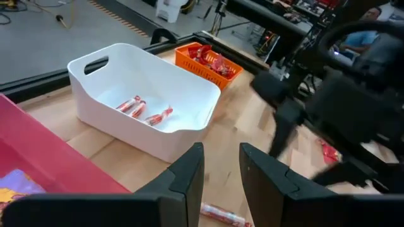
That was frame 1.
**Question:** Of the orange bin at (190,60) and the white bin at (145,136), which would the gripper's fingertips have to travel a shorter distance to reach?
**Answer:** The white bin

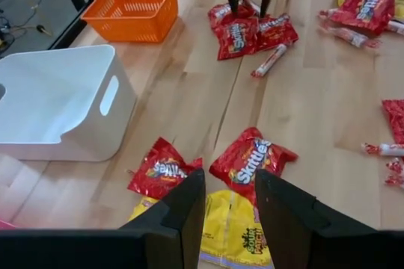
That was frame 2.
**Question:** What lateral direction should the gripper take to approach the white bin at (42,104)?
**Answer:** Left

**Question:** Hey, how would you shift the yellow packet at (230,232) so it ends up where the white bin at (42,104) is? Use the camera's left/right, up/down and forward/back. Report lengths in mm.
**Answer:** Left 288 mm, up 142 mm, forward 155 mm

